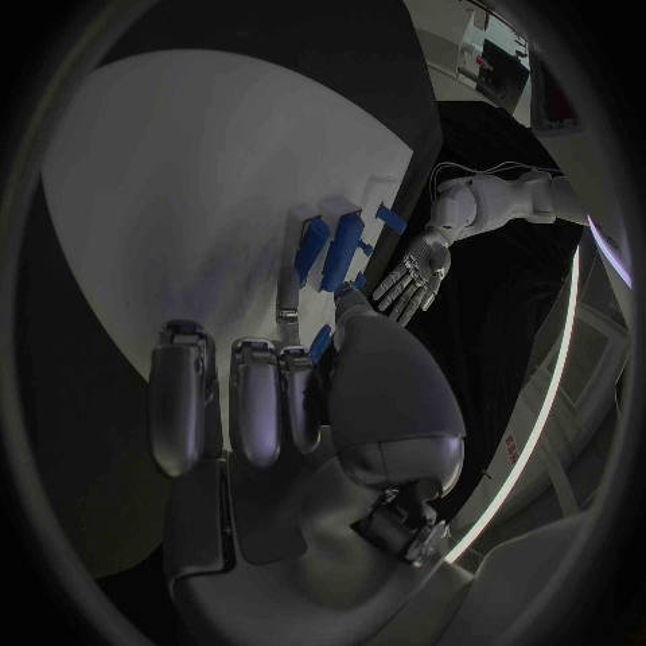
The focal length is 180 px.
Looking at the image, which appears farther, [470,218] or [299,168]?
[470,218]

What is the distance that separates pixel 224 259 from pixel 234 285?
0.021m

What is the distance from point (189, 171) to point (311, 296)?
0.187 metres

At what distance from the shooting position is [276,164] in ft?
0.279

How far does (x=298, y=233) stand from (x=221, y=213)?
62 millimetres

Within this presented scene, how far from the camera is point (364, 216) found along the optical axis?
0.220 meters

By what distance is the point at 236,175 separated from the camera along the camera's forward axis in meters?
0.071

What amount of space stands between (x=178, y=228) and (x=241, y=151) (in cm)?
4.0

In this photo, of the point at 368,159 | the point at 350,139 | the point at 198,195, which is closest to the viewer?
the point at 198,195

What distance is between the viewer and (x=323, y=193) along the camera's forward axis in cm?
13.2

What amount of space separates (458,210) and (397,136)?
0.242m

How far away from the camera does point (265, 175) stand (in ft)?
0.275

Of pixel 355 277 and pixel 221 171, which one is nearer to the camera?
pixel 221 171

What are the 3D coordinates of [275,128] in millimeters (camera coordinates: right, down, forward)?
(-22, -79, 70)

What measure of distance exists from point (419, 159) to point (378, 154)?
0.261m

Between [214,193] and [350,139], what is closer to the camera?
[214,193]

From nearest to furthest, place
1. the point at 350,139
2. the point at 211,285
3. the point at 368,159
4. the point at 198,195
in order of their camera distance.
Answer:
the point at 198,195 → the point at 211,285 → the point at 350,139 → the point at 368,159

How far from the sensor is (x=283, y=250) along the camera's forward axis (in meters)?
0.134

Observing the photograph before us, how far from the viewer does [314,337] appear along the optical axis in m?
0.344

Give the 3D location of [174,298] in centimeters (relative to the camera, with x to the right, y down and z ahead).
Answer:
(-7.4, -1.0, 7.6)

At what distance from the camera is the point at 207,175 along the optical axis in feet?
0.195

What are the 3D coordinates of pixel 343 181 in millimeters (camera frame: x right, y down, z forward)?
(23, -103, 144)

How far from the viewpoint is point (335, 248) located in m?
0.146
